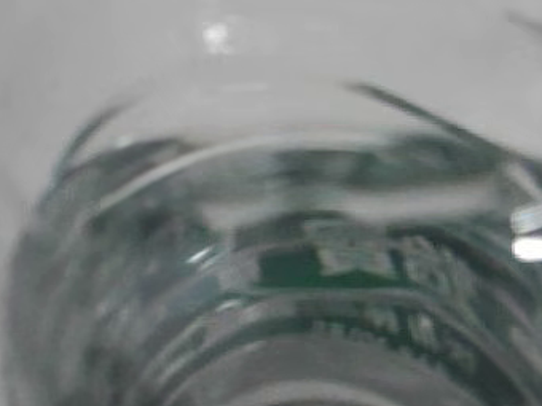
Which of these two is further from the camera: point column 98, row 193, point column 410, row 8? Answer in a sentence.
Answer: The farther one is point column 410, row 8.
camera to point column 420, row 148 distance pls
Answer in a sentence.
Answer: I'd say 28.2 cm.
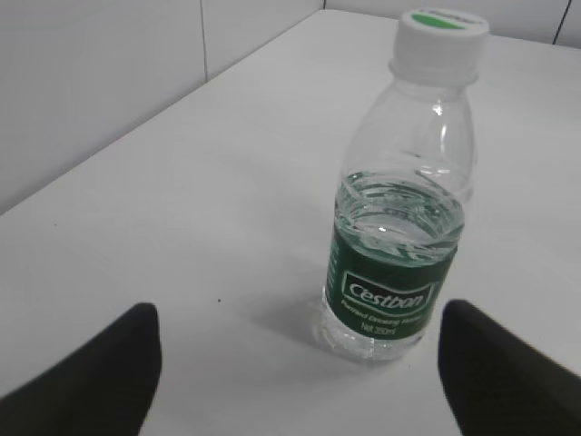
Which of these two is further from the camera: the bottle at pixel column 399, row 228, point column 261, row 260? Answer in a sentence.
Answer: The farther one is point column 261, row 260.
camera to point column 11, row 351 distance pls
Answer in a sentence.
Answer: I'd say 25.2 cm.
